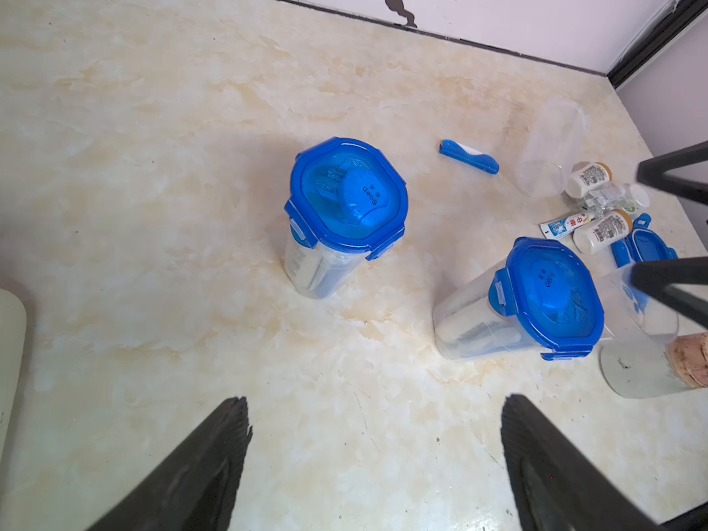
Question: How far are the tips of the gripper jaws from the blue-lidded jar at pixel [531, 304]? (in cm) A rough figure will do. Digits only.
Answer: 18

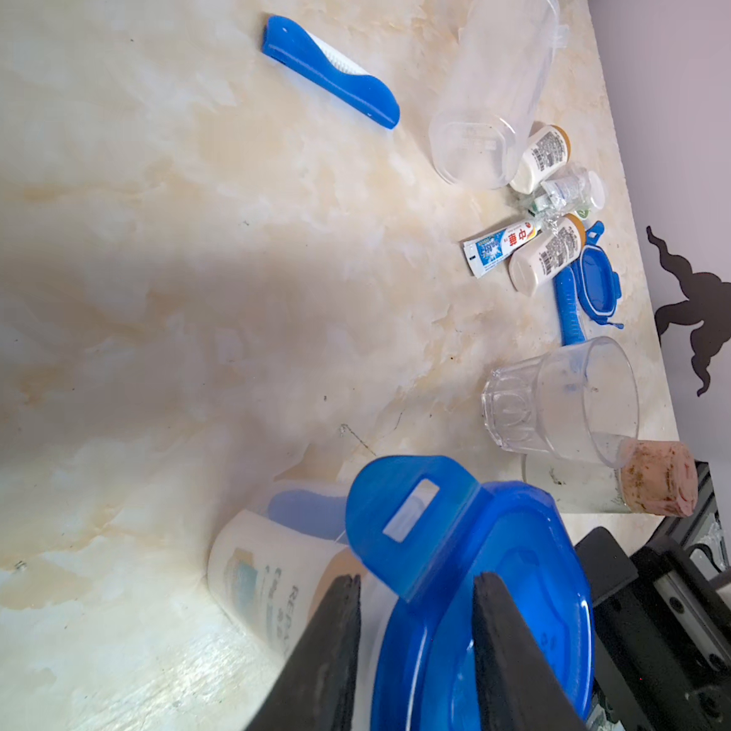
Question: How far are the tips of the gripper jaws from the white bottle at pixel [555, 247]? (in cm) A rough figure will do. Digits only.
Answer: 36

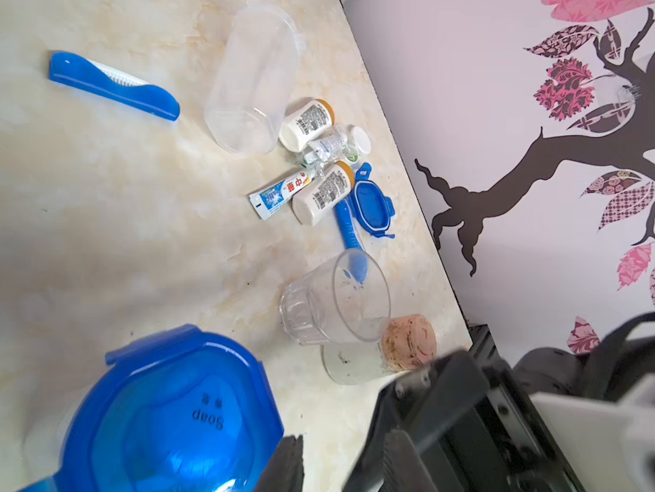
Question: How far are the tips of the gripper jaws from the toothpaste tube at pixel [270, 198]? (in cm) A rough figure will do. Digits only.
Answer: 33

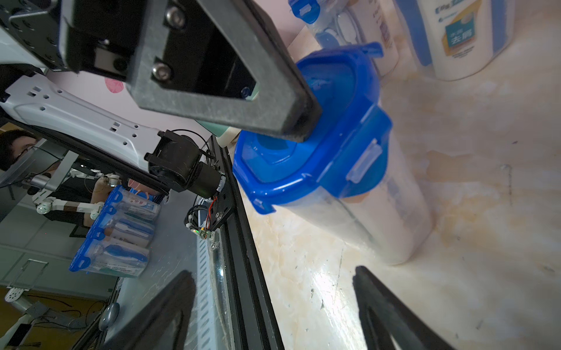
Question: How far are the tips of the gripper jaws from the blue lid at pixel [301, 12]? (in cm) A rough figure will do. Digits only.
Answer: 24

